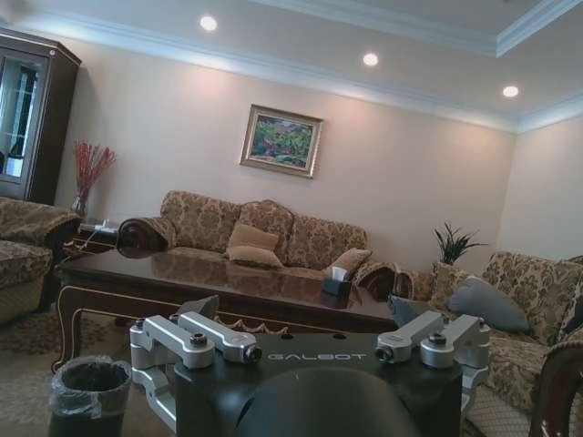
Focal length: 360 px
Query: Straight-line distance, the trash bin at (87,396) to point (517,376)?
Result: As the crow flies, the trash bin at (87,396) to point (517,376) is 1.67 meters.
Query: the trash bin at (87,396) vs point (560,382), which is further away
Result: Comparing the trash bin at (87,396) with point (560,382), the object at greater depth is point (560,382).
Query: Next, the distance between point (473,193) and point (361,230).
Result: The distance separating point (473,193) and point (361,230) is roughly 1.48 meters.
